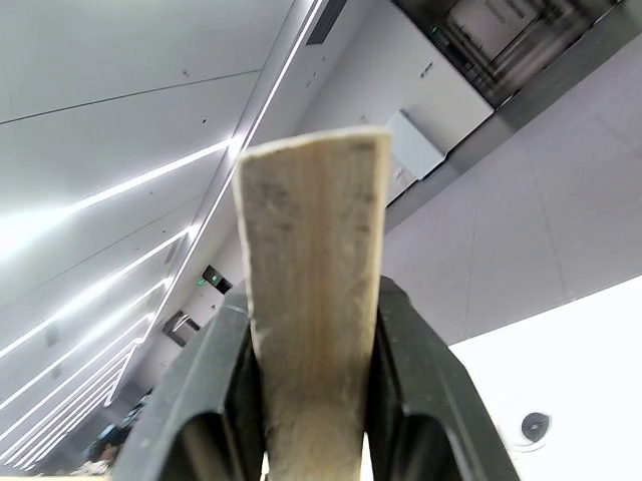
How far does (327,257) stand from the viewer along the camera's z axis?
58mm

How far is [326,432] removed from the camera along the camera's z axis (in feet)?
0.23

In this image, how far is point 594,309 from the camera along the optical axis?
12.74 inches

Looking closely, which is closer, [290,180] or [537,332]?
[290,180]

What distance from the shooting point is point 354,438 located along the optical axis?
70 mm

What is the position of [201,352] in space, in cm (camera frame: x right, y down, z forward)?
(-2.3, 1.9, 6.0)

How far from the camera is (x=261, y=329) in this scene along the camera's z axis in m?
0.06

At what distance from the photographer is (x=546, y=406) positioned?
0.944 feet

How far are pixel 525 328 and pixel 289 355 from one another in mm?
414

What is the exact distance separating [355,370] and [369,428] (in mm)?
16

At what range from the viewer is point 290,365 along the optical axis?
0.207ft

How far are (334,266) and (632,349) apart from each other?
351mm

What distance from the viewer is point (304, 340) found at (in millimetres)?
61

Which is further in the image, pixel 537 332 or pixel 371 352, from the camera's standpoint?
pixel 537 332

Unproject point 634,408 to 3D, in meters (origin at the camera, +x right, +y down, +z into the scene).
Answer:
(0.245, 0.117, 0.231)

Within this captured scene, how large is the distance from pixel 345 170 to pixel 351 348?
0.115 feet

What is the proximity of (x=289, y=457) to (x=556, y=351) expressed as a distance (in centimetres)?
36.4

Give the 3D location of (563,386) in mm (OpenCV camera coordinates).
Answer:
(233, 123, 290)

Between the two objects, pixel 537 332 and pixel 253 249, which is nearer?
pixel 253 249

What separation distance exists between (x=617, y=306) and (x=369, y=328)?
38.2 centimetres

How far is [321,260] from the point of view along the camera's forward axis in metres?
0.06
